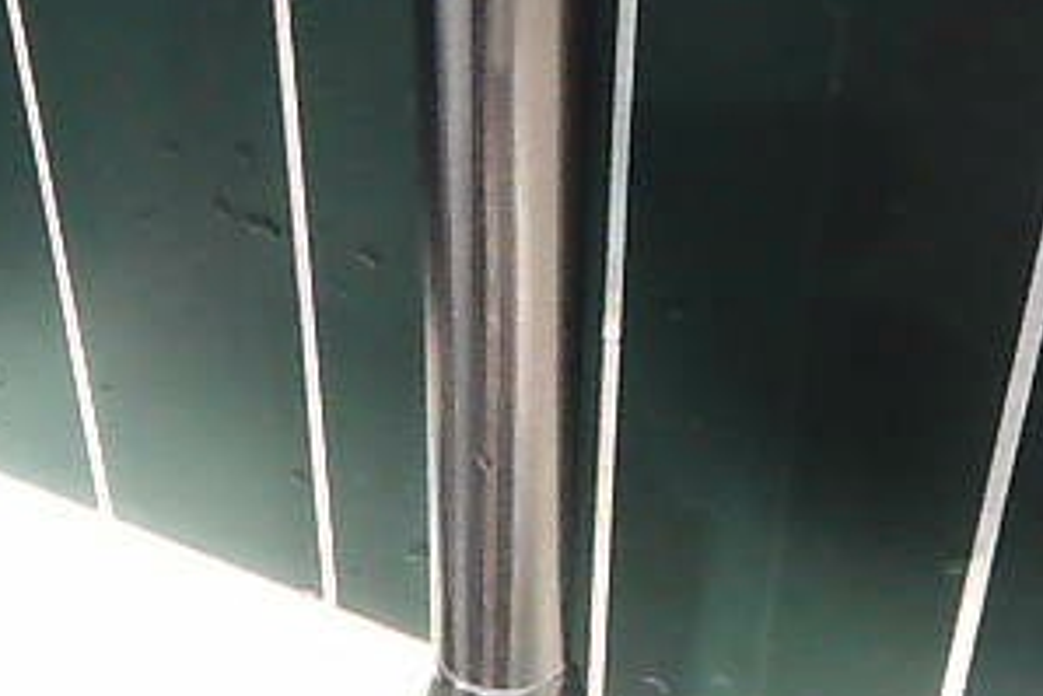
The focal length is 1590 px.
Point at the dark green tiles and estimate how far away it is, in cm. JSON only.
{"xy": [831, 152], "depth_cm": 27.7}
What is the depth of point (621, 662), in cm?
37.1
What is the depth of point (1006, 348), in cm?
27.8
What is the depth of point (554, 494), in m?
0.246
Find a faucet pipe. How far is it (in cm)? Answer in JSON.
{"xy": [505, 152], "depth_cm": 20.9}
